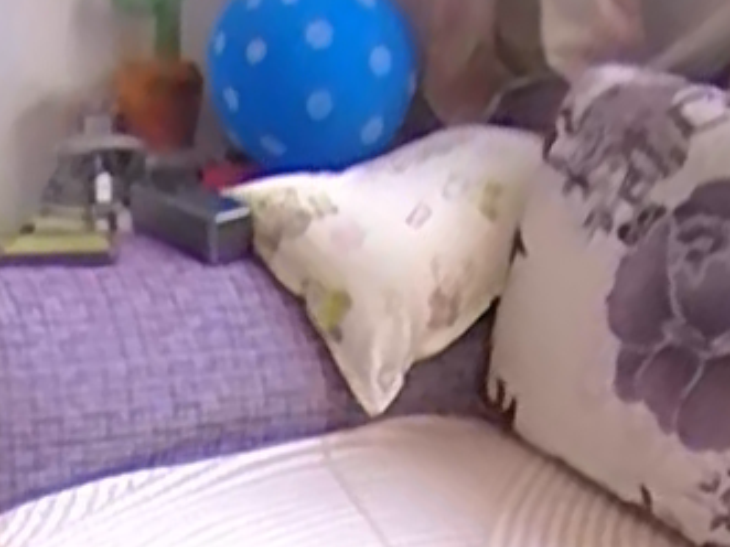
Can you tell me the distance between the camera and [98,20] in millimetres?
1565

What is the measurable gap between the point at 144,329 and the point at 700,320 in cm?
46.7

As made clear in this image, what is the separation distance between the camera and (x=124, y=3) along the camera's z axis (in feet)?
5.144

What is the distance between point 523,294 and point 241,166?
15.72 inches

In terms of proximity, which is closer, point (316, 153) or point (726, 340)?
point (726, 340)

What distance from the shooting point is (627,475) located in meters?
1.137

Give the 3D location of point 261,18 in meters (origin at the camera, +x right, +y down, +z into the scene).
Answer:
(-0.106, -0.261, 1.423)

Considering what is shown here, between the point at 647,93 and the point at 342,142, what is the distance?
32.9 centimetres

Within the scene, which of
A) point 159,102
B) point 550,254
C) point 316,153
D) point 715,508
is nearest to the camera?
point 715,508

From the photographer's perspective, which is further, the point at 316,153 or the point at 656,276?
the point at 316,153

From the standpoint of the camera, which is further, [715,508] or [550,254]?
[550,254]

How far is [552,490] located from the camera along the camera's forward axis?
1225mm

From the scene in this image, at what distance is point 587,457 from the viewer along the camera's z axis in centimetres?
118.6

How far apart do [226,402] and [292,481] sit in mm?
93

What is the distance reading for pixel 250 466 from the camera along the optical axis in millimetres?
1173

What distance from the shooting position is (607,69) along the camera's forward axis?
1.199 metres

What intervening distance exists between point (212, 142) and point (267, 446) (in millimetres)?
462

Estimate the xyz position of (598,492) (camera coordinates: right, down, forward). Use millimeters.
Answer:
(193, 181, 1166)

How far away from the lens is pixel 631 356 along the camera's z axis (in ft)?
3.751

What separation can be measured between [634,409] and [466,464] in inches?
7.37

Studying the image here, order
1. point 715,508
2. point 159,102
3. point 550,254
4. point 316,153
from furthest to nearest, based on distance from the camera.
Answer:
point 159,102 > point 316,153 > point 550,254 > point 715,508

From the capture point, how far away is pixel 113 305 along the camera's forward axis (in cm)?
118.0

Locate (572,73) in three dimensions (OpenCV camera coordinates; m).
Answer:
(0.183, -0.176, 1.246)
